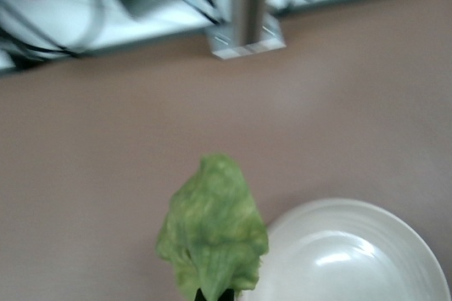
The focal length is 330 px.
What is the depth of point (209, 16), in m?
0.384
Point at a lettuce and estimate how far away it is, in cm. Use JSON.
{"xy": [211, 227], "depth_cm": 14.8}
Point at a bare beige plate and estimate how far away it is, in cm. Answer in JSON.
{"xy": [360, 291], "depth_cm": 32.2}
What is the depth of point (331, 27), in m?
0.394
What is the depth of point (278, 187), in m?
0.349
